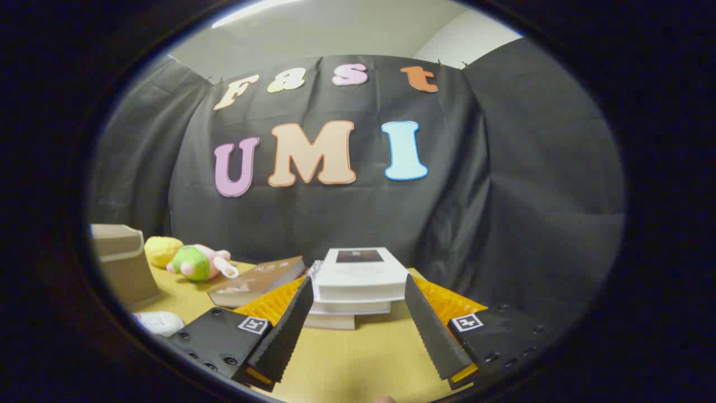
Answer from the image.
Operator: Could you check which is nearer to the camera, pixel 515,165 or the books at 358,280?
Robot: The books at 358,280
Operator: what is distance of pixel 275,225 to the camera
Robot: 0.738 m
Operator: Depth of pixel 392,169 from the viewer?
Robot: 0.731 m
